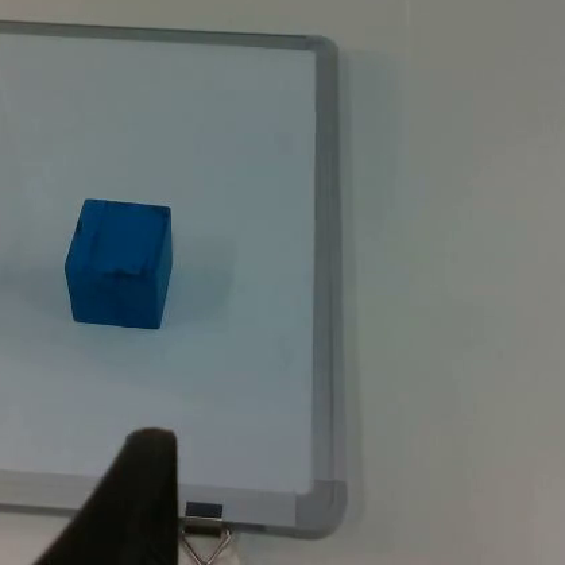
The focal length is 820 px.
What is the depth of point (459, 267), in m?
0.495
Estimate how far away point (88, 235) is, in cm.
43.8
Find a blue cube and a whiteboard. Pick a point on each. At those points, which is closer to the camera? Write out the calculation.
Blue cube: at (120, 255), depth ~ 42.9 cm
Whiteboard: at (18, 120), depth ~ 57.6 cm
Compare the depths: 42.9 < 57.6
Closer to the camera: blue cube
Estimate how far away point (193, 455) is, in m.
0.409
